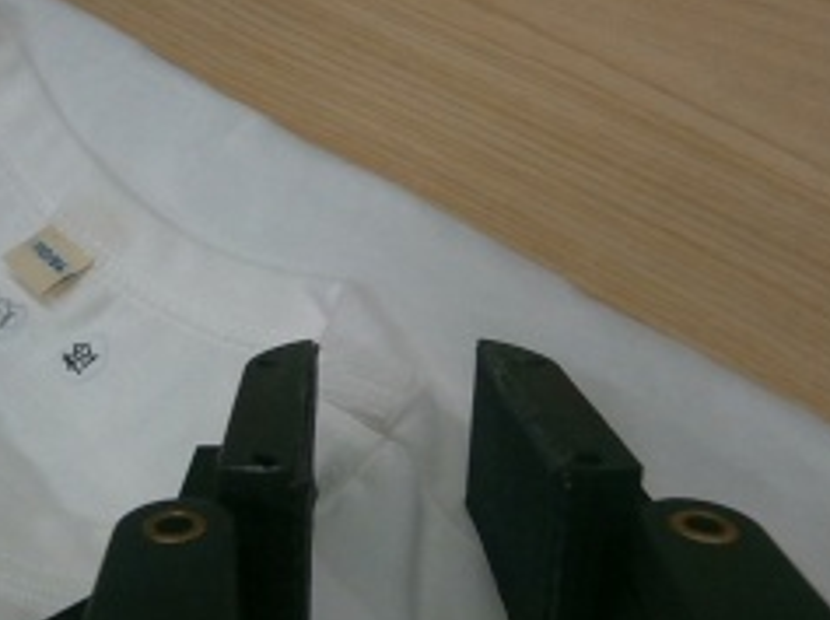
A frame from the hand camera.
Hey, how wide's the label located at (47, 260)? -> approximately 1.2 cm
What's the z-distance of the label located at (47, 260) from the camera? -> approximately 15.0 cm
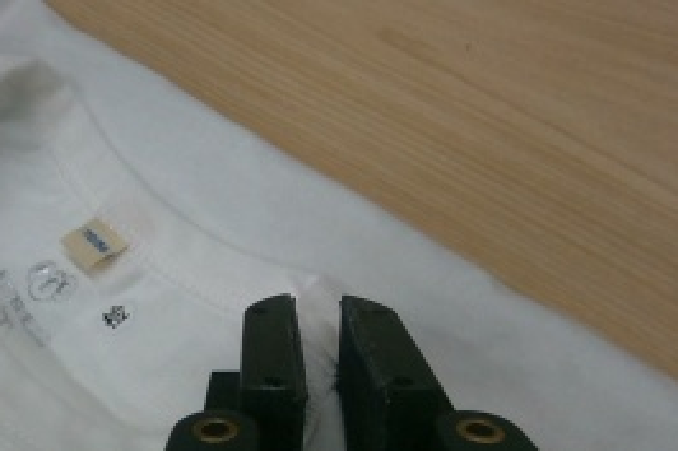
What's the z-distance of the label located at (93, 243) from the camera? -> approximately 13.6 cm
